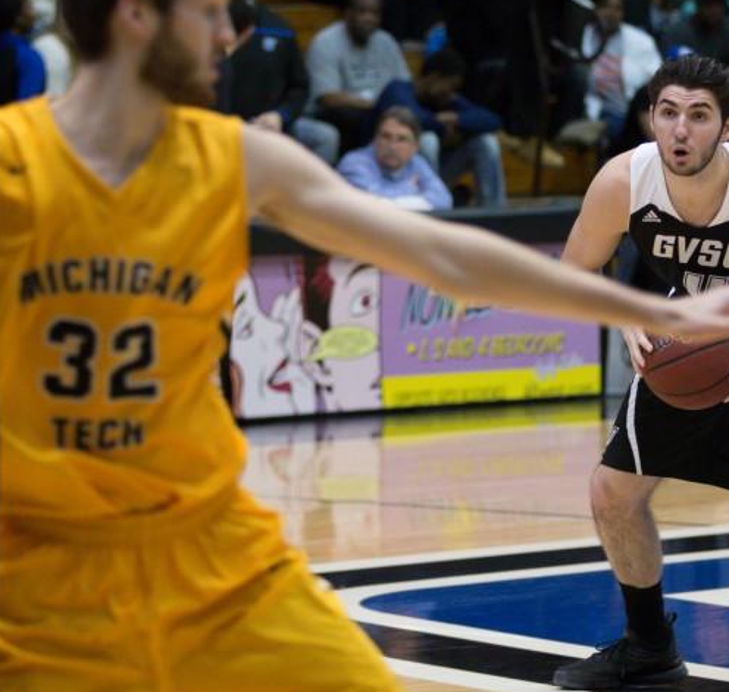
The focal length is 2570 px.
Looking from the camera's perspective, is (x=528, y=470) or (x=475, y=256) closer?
(x=475, y=256)

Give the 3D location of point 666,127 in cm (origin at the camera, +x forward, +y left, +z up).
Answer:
(669, -78, 57)

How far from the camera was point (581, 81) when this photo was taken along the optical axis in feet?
51.4

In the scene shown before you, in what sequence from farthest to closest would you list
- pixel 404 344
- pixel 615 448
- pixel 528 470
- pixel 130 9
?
1. pixel 404 344
2. pixel 528 470
3. pixel 615 448
4. pixel 130 9

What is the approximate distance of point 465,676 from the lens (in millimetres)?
7219

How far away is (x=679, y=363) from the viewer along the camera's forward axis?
6.74 metres

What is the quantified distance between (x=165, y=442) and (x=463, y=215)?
9.97 m

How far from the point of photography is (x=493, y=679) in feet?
23.6

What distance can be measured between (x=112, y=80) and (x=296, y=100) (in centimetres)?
1083

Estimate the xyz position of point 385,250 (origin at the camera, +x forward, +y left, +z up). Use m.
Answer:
(3.48, -0.03, 0.13)

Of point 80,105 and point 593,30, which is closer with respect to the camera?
point 80,105

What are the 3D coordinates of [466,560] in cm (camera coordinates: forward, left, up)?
(911, -36, -76)

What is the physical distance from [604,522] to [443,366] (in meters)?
6.76

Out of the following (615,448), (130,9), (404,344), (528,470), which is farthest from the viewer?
(404,344)

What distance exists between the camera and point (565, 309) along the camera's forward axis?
3.47 meters

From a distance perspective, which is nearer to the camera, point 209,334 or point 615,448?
point 209,334

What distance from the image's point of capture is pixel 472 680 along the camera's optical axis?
7.17 m

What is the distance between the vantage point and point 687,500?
1070cm

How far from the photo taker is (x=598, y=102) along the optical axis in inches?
625

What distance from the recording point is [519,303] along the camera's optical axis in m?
3.51

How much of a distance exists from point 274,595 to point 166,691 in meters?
0.20

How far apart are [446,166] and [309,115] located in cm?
95

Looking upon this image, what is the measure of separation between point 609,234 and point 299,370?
645cm
